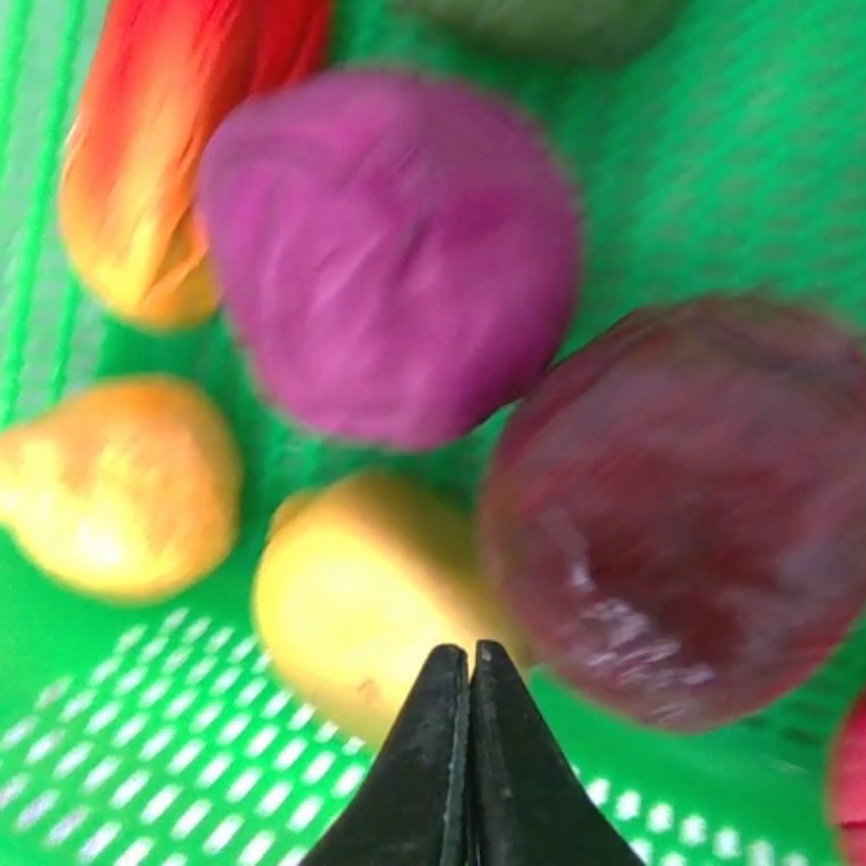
| the food at (714,480) span across | 2.5 inches. |
| the food at (714,480) depth value | 4.6 inches. |
